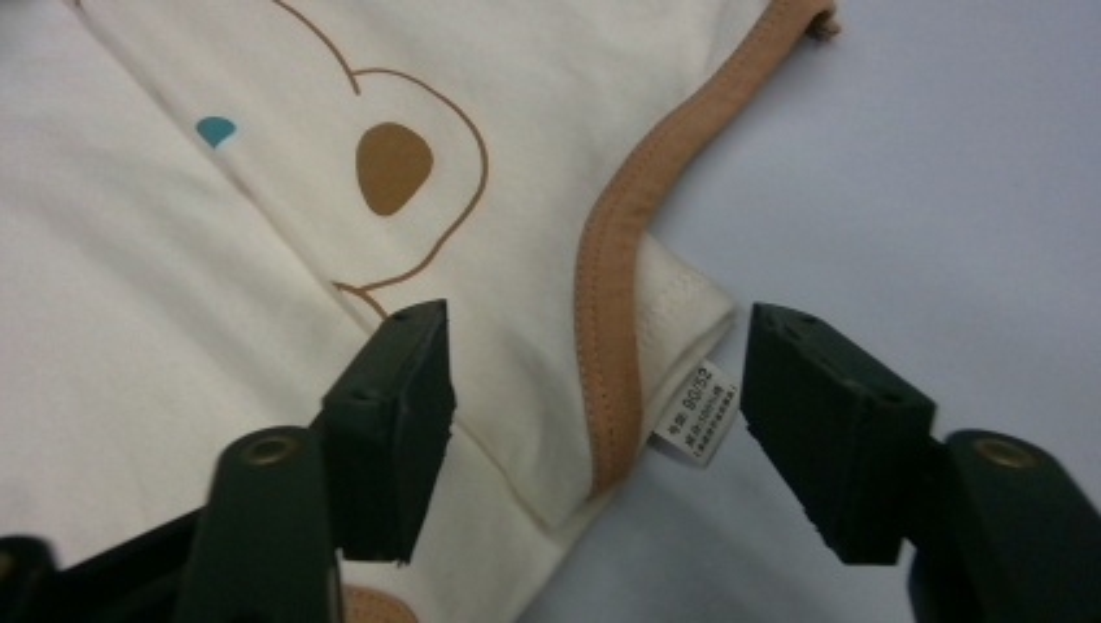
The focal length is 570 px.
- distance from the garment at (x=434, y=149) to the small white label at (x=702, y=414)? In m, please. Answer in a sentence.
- distance from the garment at (x=434, y=149) to the small white label at (x=702, y=414) is roughly 0.095m
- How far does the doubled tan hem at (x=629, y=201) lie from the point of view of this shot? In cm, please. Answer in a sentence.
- The doubled tan hem at (x=629, y=201) has a depth from the camera of 13.0cm.
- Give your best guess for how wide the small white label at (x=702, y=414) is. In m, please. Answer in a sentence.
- The true width of the small white label at (x=702, y=414) is 0.013m.
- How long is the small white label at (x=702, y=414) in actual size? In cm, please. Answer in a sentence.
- The estimated length of the small white label at (x=702, y=414) is 1.9cm.
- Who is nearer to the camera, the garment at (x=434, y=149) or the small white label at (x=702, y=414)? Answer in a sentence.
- Of the small white label at (x=702, y=414) and the garment at (x=434, y=149), the one nearer the lens is the small white label.
